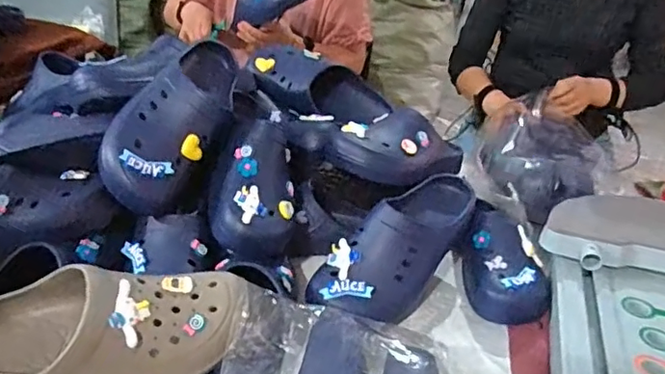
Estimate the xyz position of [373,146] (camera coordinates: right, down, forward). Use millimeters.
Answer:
(60, -58, 823)

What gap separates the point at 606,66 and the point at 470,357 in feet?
3.06

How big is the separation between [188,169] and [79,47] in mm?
829

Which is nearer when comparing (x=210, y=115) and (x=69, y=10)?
(x=210, y=115)

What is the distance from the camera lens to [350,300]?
69.7 cm

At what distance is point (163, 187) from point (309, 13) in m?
0.87

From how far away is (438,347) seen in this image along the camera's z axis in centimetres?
62.3

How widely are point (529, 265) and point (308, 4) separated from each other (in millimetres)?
920

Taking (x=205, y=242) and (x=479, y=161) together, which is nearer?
(x=205, y=242)

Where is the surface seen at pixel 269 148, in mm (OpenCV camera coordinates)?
(-86, -52, 771)

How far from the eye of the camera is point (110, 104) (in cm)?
76.5

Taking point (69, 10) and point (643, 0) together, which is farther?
point (69, 10)

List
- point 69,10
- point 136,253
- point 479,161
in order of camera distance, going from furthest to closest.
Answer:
1. point 69,10
2. point 479,161
3. point 136,253

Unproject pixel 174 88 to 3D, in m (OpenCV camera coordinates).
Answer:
(-0.208, -0.130, 0.746)

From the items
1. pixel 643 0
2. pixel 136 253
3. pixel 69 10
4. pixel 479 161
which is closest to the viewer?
pixel 136 253

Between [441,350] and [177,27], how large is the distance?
1.11 meters

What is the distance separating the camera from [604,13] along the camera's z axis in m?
1.30

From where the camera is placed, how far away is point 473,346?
27.92 inches

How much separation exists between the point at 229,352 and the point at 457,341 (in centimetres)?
30.5

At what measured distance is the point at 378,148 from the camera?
2.701 feet

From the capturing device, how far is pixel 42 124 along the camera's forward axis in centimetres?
81.7

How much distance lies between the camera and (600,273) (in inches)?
29.99

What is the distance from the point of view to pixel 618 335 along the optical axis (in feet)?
2.16
